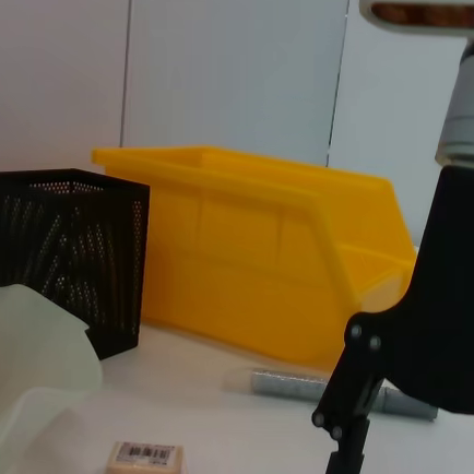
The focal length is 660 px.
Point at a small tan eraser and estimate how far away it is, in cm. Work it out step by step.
Pixel: (144, 453)
Opposite edges: (109, 457), (184, 457)
Size in the image = 184 - 109 = 75 px
True size: about 3.3 cm
Distance = focal length * true size / size in the image = 660 * 3.3 / 75 = 29.0 cm
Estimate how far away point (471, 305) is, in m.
0.205
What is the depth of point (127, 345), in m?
0.442
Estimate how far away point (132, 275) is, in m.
0.432
